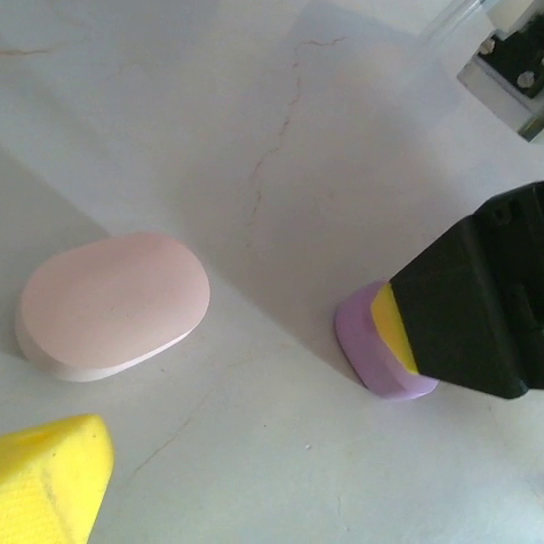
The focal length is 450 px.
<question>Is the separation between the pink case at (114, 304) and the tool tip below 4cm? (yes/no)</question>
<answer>No</answer>
